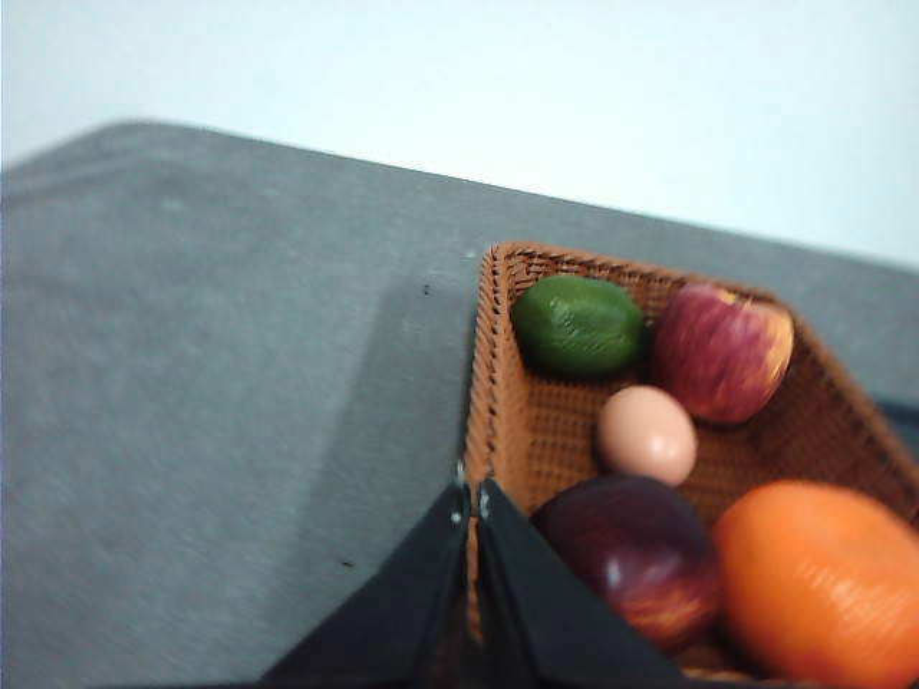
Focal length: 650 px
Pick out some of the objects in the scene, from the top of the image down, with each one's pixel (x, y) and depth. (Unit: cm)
- green avocado: [572, 326]; 35.8 cm
- red apple: [722, 355]; 34.1 cm
- brown egg: [641, 429]; 30.0 cm
- brown wicker basket: [529, 431]; 33.7 cm
- red apple: [633, 541]; 20.6 cm
- orange fruit: [820, 582]; 21.2 cm

